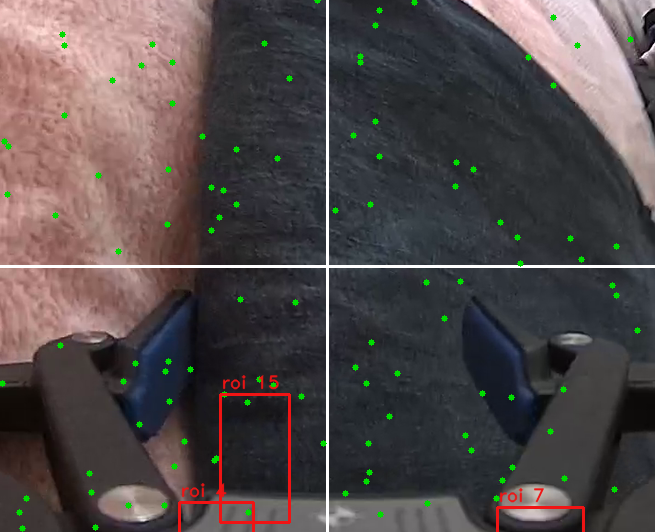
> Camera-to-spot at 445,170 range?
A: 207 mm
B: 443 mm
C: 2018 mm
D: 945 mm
A
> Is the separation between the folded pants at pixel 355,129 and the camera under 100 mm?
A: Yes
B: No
B
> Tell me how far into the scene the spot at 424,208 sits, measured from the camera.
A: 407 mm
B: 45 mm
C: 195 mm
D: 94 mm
C
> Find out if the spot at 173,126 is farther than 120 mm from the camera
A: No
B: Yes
B
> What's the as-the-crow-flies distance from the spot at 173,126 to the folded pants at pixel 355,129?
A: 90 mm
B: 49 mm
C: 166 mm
B
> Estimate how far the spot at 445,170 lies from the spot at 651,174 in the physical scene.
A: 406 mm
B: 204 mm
A
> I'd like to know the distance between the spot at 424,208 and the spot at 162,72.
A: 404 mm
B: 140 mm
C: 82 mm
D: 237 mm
C
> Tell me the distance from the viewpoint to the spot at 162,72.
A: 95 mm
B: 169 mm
B
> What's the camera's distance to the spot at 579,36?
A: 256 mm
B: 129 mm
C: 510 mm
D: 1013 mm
C
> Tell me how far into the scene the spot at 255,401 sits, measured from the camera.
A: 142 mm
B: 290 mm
A
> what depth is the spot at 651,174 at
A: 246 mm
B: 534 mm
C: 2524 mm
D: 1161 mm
B
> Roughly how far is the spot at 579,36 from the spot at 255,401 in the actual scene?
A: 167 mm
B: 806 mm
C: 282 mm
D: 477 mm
D
